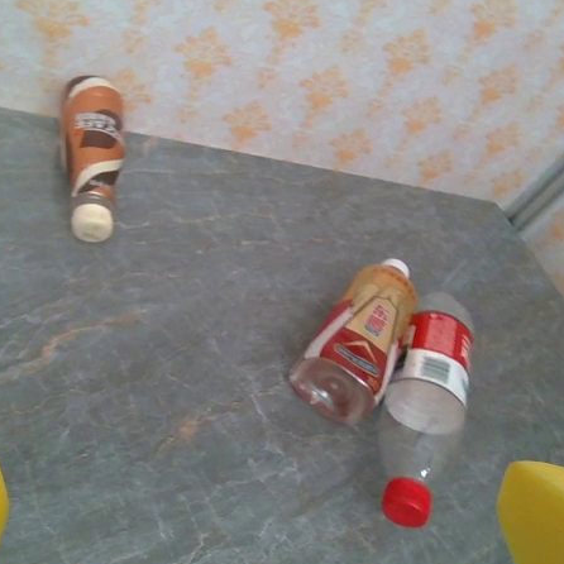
Query: Treated as a south-up map, would the brown bottle located at (92, 148) lie to the south of the red cap located at (407, 498)?
[A] yes
[B] no
Result: A
Query: With the gripper at the image centre, which of its sides is more likely to bump the labelled bottle located at (421, 420), left or right?
[A] right
[B] left
Result: A
Query: Suppose the image is mirrored across its horizontal midline. Is the labelled bottle located at (421, 420) then right or left of centre?
[A] right
[B] left
Result: A
Query: If the camera image were accidentally flipped horizontally twice, which side of the gripper would the red cap located at (407, 498) be on, right or left?
[A] left
[B] right
Result: B
Query: If this photo were mirrored by mistake, on which side of the red cap located at (407, 498) would the brown bottle located at (92, 148) appear, left or right?
[A] left
[B] right
Result: B
